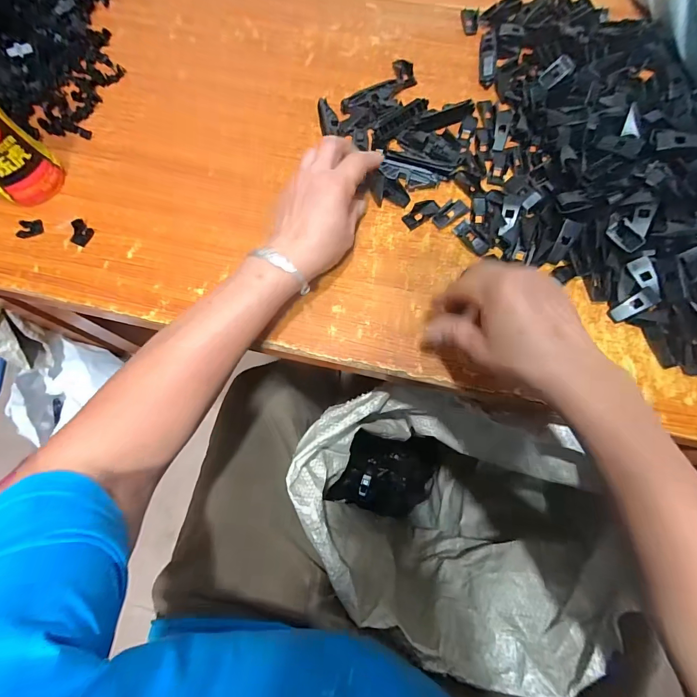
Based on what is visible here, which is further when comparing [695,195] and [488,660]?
[488,660]

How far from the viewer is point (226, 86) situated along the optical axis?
46.8 cm

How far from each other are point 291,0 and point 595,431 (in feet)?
2.049

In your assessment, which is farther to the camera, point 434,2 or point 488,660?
point 434,2

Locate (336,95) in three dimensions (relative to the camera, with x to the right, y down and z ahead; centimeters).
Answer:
(-1.6, -30.8, 45.7)

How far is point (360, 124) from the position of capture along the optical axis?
1.413 feet

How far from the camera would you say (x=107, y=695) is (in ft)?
0.535

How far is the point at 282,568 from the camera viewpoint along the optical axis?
15.73 inches

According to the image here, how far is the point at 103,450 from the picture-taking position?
0.817 feet

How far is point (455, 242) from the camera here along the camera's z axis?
397 mm

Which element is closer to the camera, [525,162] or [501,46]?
[525,162]

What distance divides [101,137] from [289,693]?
575 mm

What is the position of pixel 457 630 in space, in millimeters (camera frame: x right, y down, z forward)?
(116, 303, 403)

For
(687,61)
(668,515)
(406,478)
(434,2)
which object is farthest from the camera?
(406,478)

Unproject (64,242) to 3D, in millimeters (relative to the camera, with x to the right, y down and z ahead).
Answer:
(-307, -114, 395)

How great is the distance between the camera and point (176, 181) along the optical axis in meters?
0.420

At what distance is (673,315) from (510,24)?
1.292 feet

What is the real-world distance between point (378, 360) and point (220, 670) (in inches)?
9.99

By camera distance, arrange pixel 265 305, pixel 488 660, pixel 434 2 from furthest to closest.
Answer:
pixel 434 2 > pixel 488 660 > pixel 265 305

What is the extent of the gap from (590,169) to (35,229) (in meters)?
0.587

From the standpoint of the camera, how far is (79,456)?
0.242 metres

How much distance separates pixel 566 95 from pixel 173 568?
0.680m

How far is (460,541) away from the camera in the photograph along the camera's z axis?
554mm
